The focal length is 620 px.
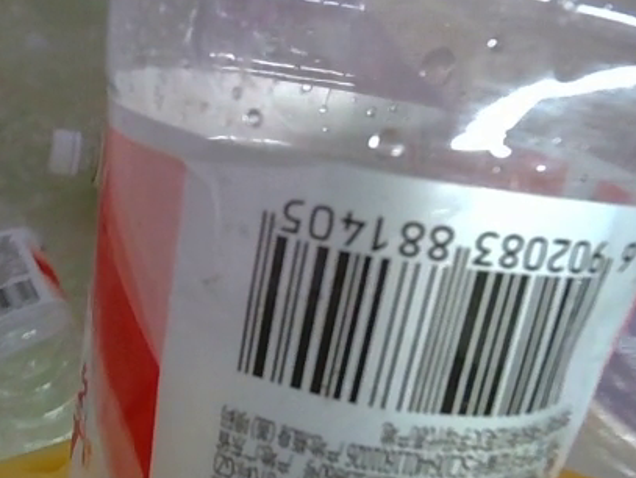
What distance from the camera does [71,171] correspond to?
417 millimetres

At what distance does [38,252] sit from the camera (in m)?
0.32

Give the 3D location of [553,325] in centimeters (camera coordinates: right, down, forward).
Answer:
(2.0, 0.7, 5.4)

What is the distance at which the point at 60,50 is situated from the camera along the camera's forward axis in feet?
1.56

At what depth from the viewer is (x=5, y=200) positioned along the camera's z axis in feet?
1.28

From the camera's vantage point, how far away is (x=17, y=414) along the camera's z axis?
33.2 cm

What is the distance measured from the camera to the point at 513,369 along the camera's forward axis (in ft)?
0.17

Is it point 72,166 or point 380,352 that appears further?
point 72,166

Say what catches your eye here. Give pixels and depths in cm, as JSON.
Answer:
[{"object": "bottle", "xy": [385, 255], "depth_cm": 4.9}]

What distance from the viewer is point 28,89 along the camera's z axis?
1.452ft

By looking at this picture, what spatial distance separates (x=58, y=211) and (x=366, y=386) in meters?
0.40

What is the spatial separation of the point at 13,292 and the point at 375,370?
0.985ft

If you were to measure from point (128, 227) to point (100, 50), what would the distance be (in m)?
0.49

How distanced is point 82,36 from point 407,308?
51.9 cm

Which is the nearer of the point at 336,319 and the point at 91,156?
the point at 336,319

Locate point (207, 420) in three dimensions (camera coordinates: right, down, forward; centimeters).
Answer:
(-1.0, 1.6, 5.3)

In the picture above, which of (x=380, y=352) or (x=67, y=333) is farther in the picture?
(x=67, y=333)

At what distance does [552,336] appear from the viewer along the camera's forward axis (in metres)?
0.05
